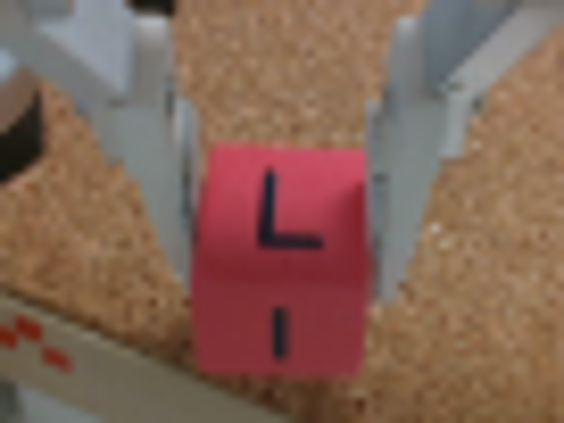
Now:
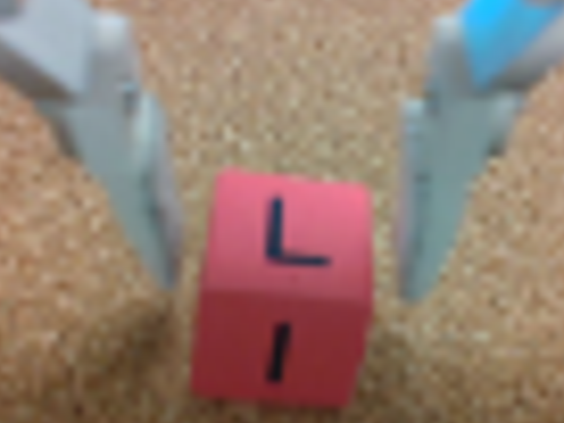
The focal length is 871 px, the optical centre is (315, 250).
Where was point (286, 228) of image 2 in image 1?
moved
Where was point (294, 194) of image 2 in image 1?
moved
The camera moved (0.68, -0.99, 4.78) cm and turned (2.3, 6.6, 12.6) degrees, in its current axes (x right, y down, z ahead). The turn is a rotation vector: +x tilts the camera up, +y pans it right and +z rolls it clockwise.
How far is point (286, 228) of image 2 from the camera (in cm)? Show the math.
In image 1: it moved, so can't triangulate
Estimated depth ≈ 17.6 cm
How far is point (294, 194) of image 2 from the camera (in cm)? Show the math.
In image 1: it moved, so can't triangulate
Estimated depth ≈ 18.3 cm
